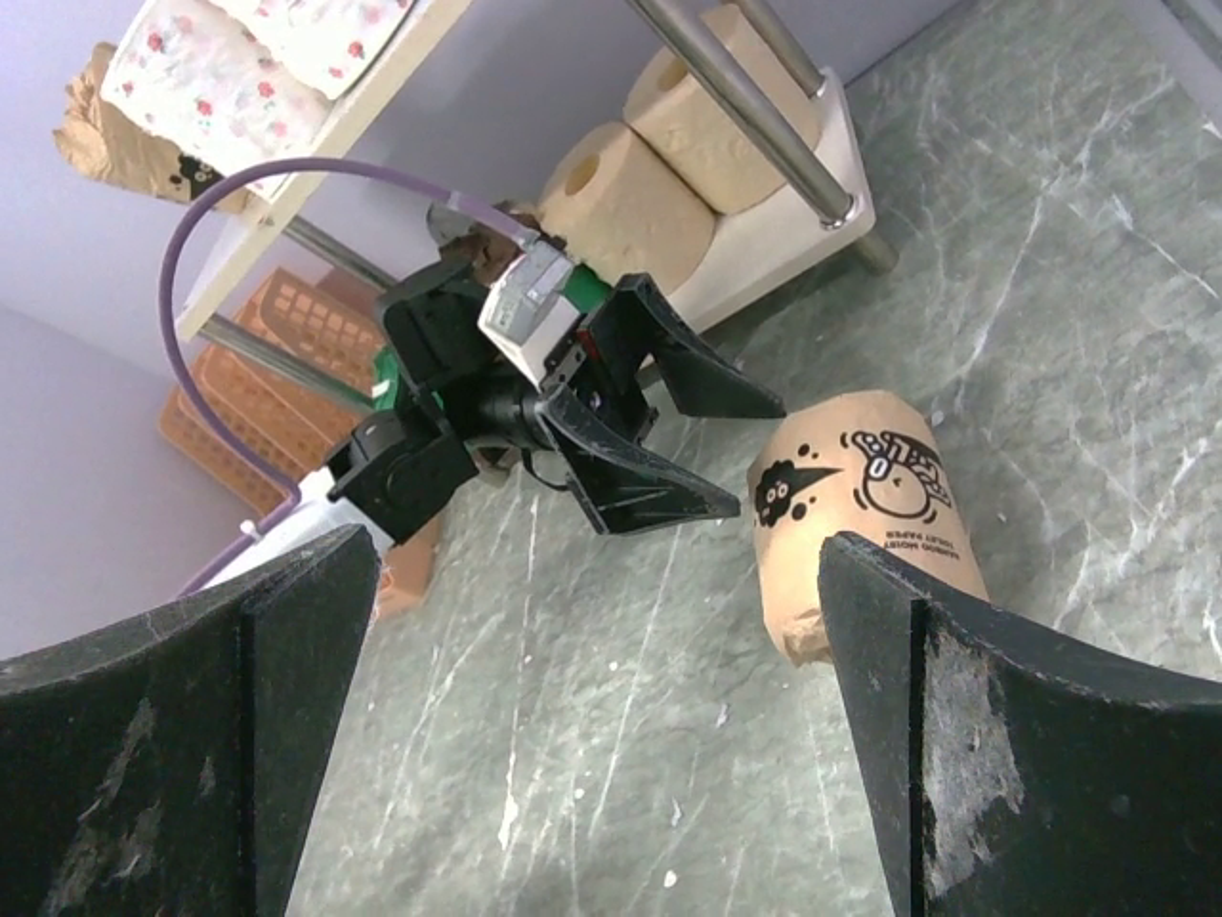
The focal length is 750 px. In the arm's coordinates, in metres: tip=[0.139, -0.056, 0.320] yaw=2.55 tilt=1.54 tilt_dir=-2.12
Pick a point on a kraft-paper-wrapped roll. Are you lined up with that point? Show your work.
Kraft-paper-wrapped roll: pixel (850, 463)
Where the gripper would land, going straight down: (1115, 795)
Offset right in the picture ≈ -0.046 m
Offset up in the picture ≈ 0.153 m
Picture right, in the arm's axes = (cos(yaw), sin(yaw)) = (cos(2.55), sin(2.55)) = (-0.830, 0.558)
Picture up, in the arm's axes = (-sin(yaw), cos(yaw)) = (-0.558, -0.830)
Move = offset right × picture right + offset up × picture up = -0.046 × (-0.830, 0.558) + 0.153 × (-0.558, -0.830) = (-0.047, -0.153) m
Goal = tip + move = (0.139, -0.056) + (-0.047, -0.153) = (0.092, -0.209) m
Length of the move = √((-0.047)² + (-0.153)²) = 0.160 m
Lined up (within 0.02 m)? 0.160 ≥ 0.02, so no
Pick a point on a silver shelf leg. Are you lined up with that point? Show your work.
Silver shelf leg: pixel (694, 42)
Where the gripper would land, going straight down: (1115, 795)
Offset right in the picture ≈ -0.024 m
Offset up in the picture ≈ 0.371 m
Picture right, in the arm's axes = (cos(yaw), sin(yaw)) = (cos(2.55), sin(2.55)) = (-0.830, 0.558)
Picture up, in the arm's axes = (-sin(yaw), cos(yaw)) = (-0.558, -0.830)
Move = offset right × picture right + offset up × picture up = -0.024 × (-0.830, 0.558) + 0.371 × (-0.558, -0.830) = (-0.187, -0.321) m
Goal = tip + move = (0.139, -0.056) + (-0.187, -0.321) = (-0.048, -0.377) m
Length of the move = √((-0.187)² + (-0.321)²) = 0.371 m
Lined up (within 0.02 m)? 0.371 ≥ 0.02, so no
